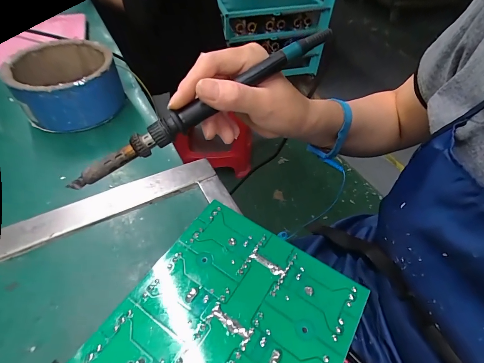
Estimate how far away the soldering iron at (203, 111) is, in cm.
20.7
